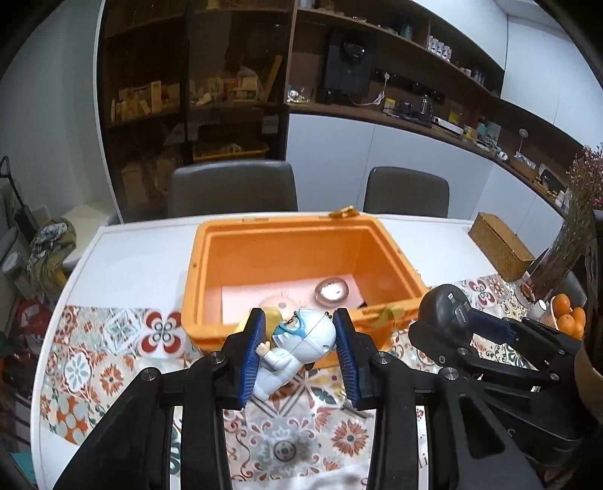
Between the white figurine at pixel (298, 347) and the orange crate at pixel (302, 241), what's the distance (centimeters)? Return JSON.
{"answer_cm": 28.9}
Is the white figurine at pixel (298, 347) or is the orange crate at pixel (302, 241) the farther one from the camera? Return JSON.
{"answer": "orange crate"}
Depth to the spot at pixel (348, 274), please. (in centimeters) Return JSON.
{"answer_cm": 45.6}
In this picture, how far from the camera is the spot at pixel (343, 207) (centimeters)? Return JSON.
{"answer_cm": 114.1}
